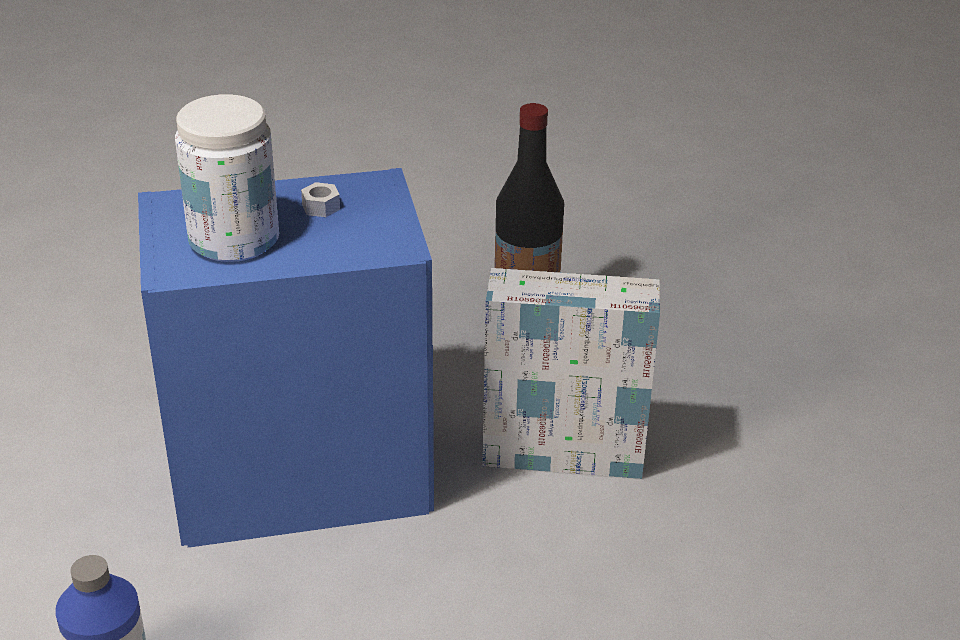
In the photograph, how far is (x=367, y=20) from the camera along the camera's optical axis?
2.388 meters

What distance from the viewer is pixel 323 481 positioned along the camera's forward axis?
1369 millimetres

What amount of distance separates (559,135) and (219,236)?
0.940m

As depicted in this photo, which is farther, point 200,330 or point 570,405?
point 570,405

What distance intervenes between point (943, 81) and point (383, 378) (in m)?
1.310

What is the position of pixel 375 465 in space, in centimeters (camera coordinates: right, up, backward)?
(-10.2, -14.2, -137.1)

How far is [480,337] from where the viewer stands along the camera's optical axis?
1.667 meters

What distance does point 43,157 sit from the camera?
1998mm

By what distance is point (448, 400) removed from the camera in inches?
61.88

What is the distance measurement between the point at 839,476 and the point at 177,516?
0.683 metres

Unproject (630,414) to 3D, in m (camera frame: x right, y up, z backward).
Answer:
(0.152, -0.096, -1.421)

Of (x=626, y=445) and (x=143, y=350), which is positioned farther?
(x=143, y=350)

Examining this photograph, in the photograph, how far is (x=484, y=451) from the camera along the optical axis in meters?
1.471

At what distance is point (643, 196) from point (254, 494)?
0.800 m

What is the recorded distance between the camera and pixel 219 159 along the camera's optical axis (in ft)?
3.849

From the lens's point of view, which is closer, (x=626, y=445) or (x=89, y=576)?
(x=89, y=576)

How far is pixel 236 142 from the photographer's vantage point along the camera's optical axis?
1.172m
